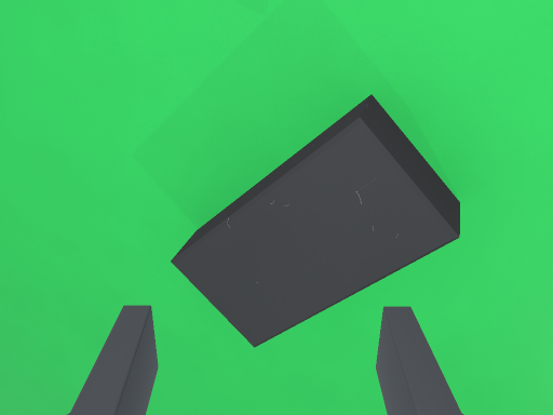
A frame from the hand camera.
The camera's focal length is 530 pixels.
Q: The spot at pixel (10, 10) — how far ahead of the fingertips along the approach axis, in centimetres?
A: 10.5 centimetres
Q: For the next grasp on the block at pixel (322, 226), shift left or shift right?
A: right
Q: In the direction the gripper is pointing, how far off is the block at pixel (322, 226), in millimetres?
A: 42 millimetres
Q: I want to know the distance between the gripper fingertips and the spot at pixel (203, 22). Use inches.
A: 4.3 inches
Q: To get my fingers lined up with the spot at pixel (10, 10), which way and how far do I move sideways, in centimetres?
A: left 9.9 centimetres
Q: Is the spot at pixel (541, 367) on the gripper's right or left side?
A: right
